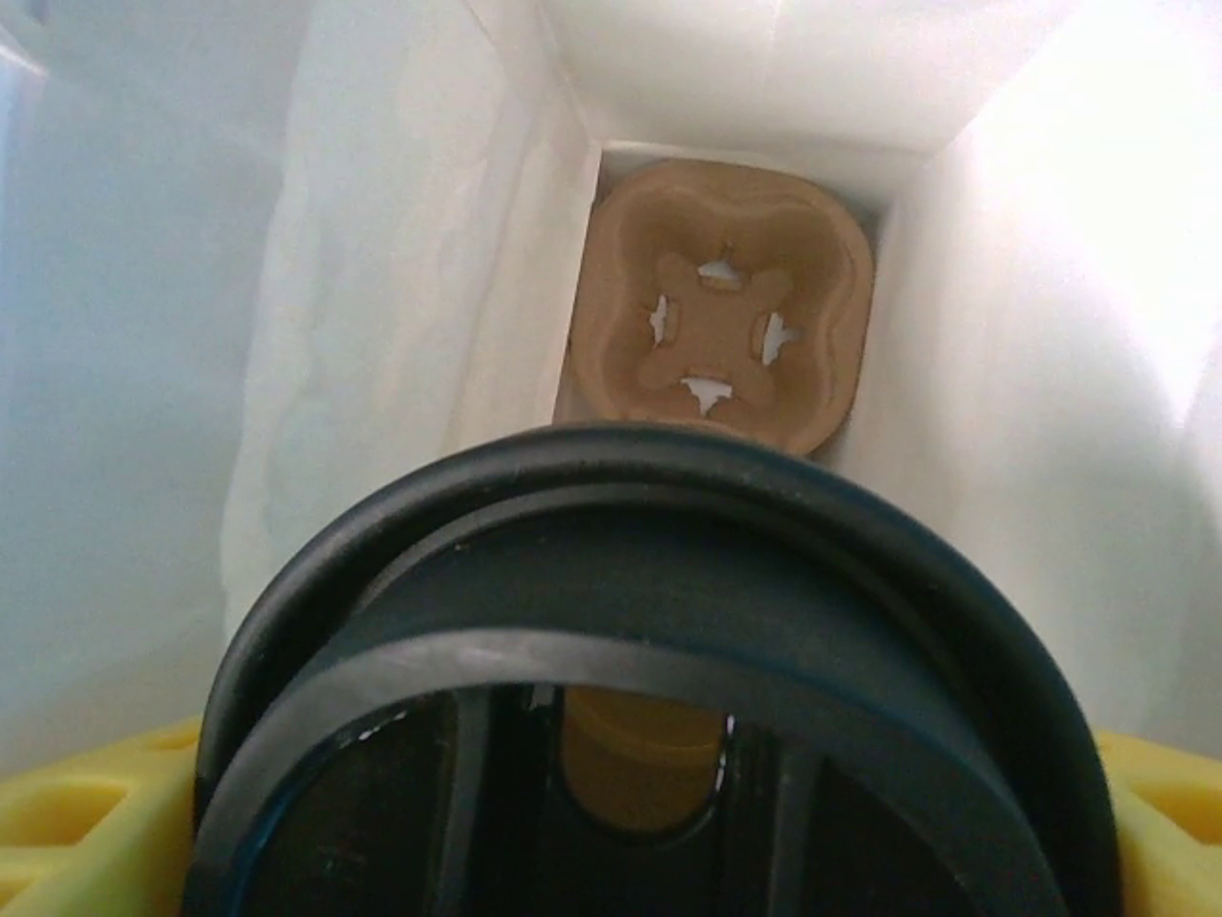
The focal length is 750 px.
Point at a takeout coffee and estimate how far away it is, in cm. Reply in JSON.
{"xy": [650, 574], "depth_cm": 5.7}
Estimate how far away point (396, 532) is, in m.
0.066
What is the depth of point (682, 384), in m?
0.300
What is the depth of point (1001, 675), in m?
0.064
